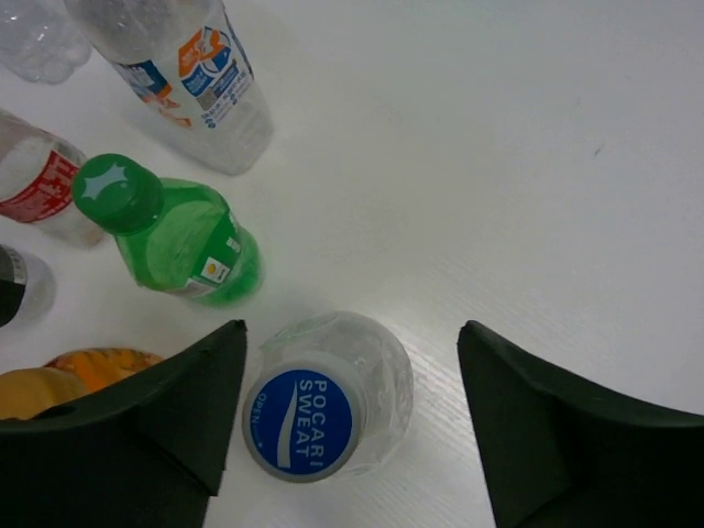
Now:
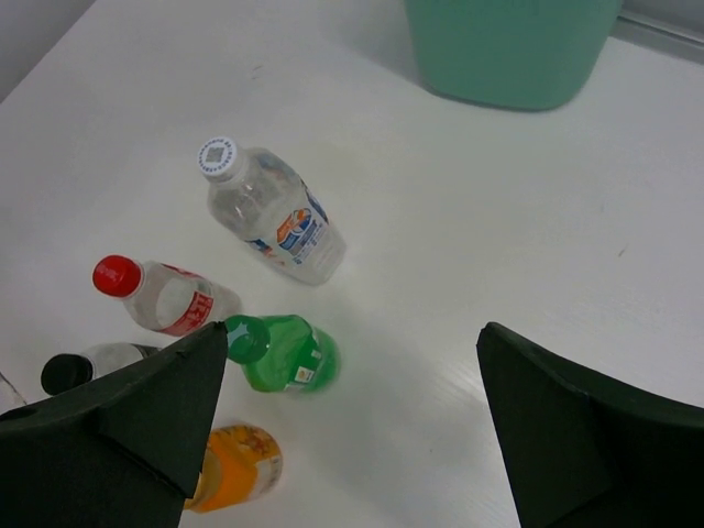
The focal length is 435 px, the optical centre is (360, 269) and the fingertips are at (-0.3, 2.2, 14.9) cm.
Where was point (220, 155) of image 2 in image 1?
out of view
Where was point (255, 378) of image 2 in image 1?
[141, 266]
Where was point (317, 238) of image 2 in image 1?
[238, 92]
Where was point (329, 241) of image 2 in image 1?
[253, 107]
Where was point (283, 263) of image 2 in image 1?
[188, 122]
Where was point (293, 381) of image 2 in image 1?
[198, 276]
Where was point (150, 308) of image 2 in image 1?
out of view
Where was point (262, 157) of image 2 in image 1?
out of view
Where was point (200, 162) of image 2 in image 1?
out of view
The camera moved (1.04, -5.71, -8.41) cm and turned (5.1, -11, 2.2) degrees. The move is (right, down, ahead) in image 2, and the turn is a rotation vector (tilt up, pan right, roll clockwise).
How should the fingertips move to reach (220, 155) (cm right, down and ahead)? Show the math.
Match in image 1: out of view, so can't triangulate
Depth ≈ 27.6 cm
Right of the camera = (x - centre x) · depth / focal length = (220 - 360) · 27.6 / 435 = -8.9 cm
Down from the camera = (y - centre y) · depth / focal length = (155 - 269) · 27.6 / 435 = -7.2 cm
Offset = (right, down, depth) - fingertips = (-8.9, -7.2, 27.6) - (-0.3, 2.2, 14.9) = (-8.6, -9.4, 12.7) cm
Between the fingers? no
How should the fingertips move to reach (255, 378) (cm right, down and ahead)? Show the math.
Match in image 1: (141, 266)
Lens distortion: small
With the camera's turn undone = (141, 266) rotated by (-5.1, 11, -2.2) degrees = (238, 310)
Parallax in y = 310 - 378 = -68 px
Pixels from centre = 310 - 269 = 41 px
Depth = (focal length · move down - pixels from centre · move ahead) / parallax = (435 · (-5.71) - 41 · (-8.41)) / (-68) = (-2483.85 - (-344.81)) / (-68) = -2139.04 / (-68) = 31.5 cm
Right of the camera = (x - centre x) · depth / focal length = (255 - 360) · 31.5 / 435 = -7.6 cm
Down from the camera = (y - centre y) · depth / focal length = (378 - 269) · 31.5 / 435 = 7.9 cm
Offset = (right, down, depth) - fingertips = (-7.6, 7.9, 31.5) - (-0.3, 2.2, 14.9) = (-7.3, 5.7, 16.6) cm
Between the fingers? no
